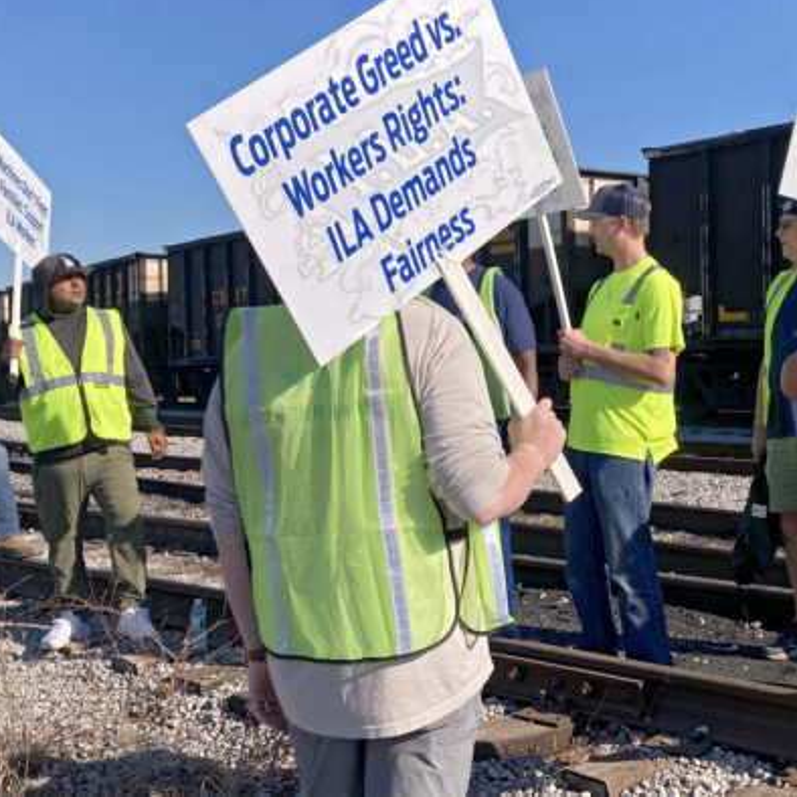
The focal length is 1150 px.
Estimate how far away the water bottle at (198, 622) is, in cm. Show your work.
Opposite edges: (199, 598), (195, 652)
Physical size: about 27.7 cm
Apparent size = sqrt((199 - 195)^2 + (652 - 598)^2) = 54 px
Distance = focal length * physical size / apparent size = 1150 * 27.7 / 54 = 589.9 cm
